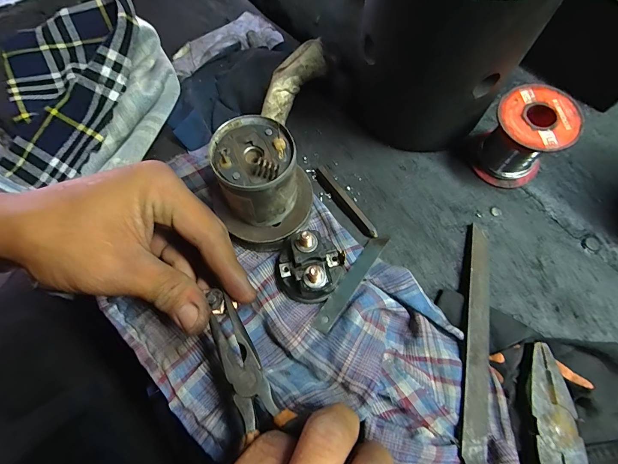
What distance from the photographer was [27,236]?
0.167 metres

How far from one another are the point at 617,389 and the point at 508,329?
0.063m

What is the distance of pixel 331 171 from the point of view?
0.908 ft

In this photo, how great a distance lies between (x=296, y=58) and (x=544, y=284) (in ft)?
0.815

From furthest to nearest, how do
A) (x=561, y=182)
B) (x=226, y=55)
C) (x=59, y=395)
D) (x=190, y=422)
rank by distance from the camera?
(x=59, y=395), (x=226, y=55), (x=561, y=182), (x=190, y=422)

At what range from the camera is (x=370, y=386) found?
7.41 inches

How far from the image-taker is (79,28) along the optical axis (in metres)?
0.324

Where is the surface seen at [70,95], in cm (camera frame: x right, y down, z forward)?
(-19.5, -11.2, 27.1)

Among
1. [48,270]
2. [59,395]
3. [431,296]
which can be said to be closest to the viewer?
[48,270]

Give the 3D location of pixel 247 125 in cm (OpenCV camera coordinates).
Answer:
(-3.8, -6.6, 20.5)

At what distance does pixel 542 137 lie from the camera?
216mm

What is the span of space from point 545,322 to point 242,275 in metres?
0.205

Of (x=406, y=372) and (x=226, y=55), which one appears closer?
(x=406, y=372)

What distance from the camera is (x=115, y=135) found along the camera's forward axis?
0.264 meters

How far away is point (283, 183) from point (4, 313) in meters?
0.454

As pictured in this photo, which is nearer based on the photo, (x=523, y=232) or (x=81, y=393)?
(x=523, y=232)

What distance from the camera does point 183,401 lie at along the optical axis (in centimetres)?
19.6

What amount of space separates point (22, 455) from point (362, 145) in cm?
44.1

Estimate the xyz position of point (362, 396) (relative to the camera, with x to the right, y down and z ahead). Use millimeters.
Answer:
(31, 94, 189)

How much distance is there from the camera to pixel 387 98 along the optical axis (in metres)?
0.246

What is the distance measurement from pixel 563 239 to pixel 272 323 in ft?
0.731

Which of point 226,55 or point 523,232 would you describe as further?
point 226,55

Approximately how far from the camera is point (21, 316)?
1.363 feet
